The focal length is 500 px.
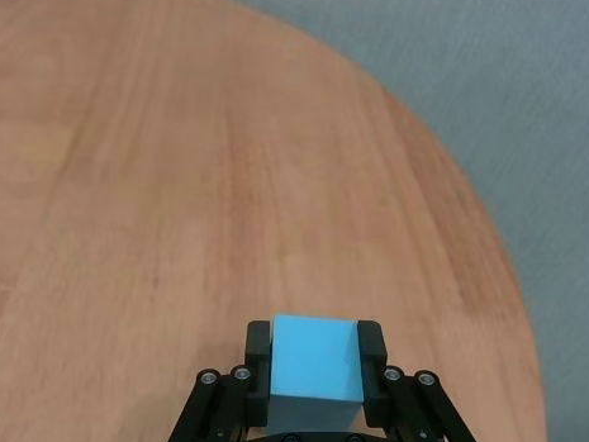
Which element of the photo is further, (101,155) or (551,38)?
(551,38)

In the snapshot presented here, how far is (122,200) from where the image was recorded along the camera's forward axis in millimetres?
241

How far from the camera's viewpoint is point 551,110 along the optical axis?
0.462 metres

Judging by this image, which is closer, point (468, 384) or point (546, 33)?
point (468, 384)

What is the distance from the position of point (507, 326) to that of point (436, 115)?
0.298 m

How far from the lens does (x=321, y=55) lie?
389 millimetres

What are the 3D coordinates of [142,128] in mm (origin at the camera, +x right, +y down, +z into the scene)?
(-87, -53, 282)

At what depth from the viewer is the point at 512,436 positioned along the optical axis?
194 millimetres

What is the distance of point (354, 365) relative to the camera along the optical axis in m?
0.152

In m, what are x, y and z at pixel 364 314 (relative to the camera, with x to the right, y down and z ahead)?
(0.030, 0.041, 0.221)

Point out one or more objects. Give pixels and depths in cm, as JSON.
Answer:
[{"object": "block", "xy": [314, 364], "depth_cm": 15.1}]

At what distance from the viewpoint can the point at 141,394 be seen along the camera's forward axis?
177mm

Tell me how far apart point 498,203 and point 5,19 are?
1.590ft

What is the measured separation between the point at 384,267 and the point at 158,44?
234mm

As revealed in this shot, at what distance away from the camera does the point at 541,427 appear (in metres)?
0.200

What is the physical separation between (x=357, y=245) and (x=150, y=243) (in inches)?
3.94

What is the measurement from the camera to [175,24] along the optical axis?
1.251 ft
